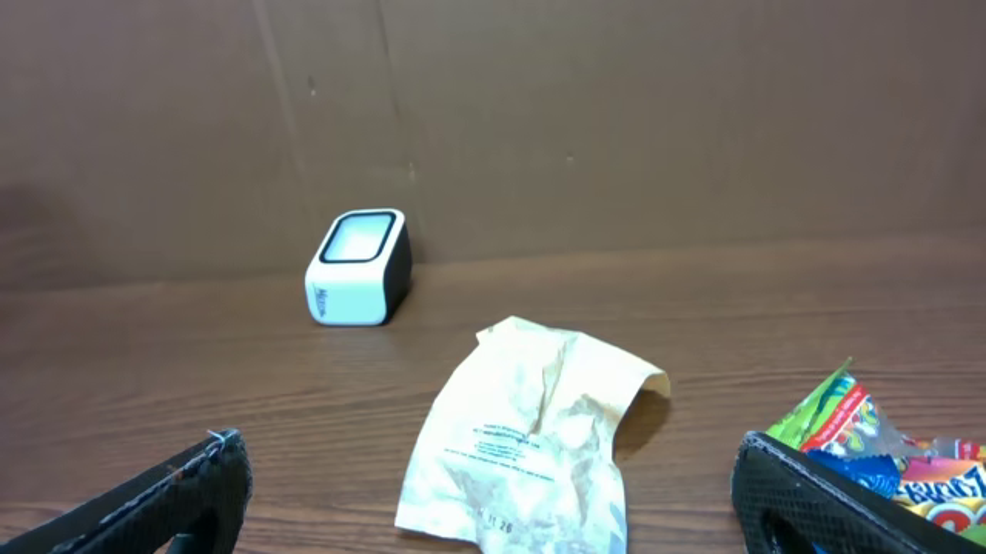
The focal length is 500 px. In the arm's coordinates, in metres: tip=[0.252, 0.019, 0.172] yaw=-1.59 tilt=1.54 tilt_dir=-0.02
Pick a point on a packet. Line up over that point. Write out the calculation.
Packet: pixel (512, 490)
Going straight down, the gripper lands: below the image
Gap right in the image ≈ -0.005 m
Gap up in the image ≈ 0.120 m
Image right, in the arm's axes = (cos(yaw), sin(yaw)) = (cos(-1.59), sin(-1.59)) = (-0.019, -1.000)
Image up, in the arm's axes = (-sin(yaw), cos(yaw)) = (1.000, -0.019)
Move = gap right * image right + gap up * image up = -0.005 * (-0.019, -1.000) + 0.120 * (1.000, -0.019) = (0.120, 0.003) m
Goal = tip + move = (0.252, 0.019) + (0.120, 0.003) = (0.372, 0.022) m
Distance to move = sqrt(0.120^2 + 0.003^2) = 0.120 m
Lined up before the move (within 0.02 m)? 0.120 >= 0.02, so no
